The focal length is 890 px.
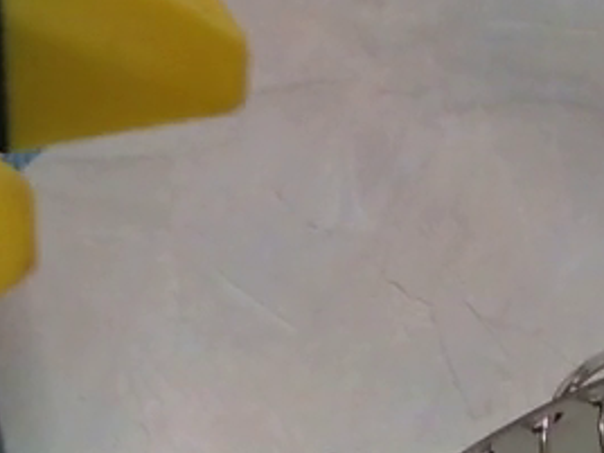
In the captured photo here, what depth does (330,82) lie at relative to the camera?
528 millimetres

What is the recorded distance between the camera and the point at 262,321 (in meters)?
0.446

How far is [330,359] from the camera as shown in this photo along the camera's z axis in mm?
410

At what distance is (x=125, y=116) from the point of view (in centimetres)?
18.9

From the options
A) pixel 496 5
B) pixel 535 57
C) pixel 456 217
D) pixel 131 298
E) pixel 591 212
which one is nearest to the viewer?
pixel 591 212

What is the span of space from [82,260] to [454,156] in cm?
25.6

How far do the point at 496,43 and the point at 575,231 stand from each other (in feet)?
0.442

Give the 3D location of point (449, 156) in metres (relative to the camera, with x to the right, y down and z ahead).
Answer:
(0.074, -0.035, 0.441)

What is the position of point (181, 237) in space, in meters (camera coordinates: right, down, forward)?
(-0.071, 0.007, 0.522)

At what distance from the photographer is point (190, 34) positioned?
177mm

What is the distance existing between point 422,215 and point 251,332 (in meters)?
0.104

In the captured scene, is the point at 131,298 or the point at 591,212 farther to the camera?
the point at 131,298

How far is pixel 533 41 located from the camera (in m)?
0.453

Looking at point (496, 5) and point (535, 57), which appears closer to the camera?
point (535, 57)

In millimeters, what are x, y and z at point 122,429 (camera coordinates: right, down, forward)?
(-92, 105, 458)

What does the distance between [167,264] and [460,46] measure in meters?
0.206

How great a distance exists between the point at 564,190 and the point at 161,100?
25.2 cm

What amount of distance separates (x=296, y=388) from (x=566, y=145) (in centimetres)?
16.7

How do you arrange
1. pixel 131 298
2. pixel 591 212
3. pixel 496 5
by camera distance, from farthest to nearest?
pixel 131 298
pixel 496 5
pixel 591 212

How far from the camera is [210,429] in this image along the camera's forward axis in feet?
1.394

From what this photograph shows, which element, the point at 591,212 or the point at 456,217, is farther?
the point at 456,217

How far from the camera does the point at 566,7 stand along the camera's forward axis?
1.488ft

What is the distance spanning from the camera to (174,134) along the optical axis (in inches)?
23.18
